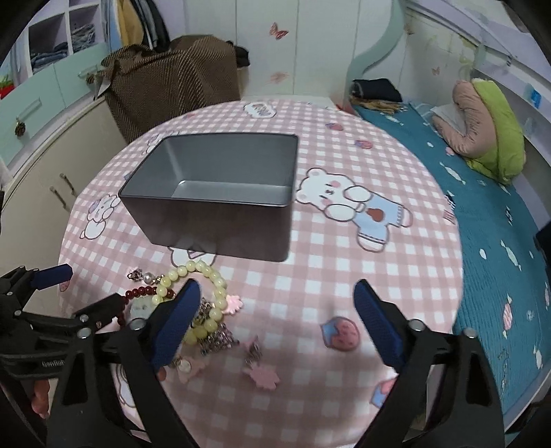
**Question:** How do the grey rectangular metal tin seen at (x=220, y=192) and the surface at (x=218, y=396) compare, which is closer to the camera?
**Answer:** the surface at (x=218, y=396)

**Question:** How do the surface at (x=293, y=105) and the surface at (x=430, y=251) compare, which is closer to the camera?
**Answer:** the surface at (x=430, y=251)

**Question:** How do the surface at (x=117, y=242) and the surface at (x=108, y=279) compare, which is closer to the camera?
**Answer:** the surface at (x=108, y=279)

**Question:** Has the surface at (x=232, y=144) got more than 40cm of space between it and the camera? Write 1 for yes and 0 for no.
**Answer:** 0

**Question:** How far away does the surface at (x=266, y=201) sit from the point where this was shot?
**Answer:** 21.9cm

